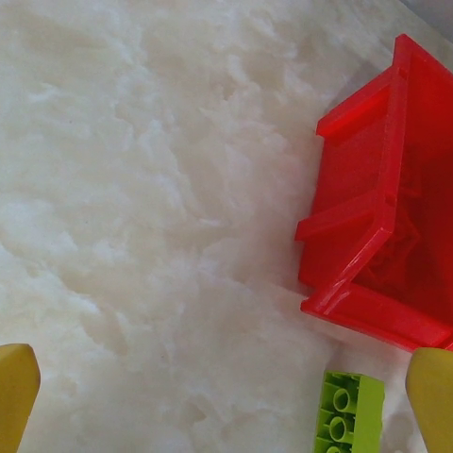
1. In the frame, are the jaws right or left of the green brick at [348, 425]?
Left.
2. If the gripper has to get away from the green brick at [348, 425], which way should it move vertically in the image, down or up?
Up.
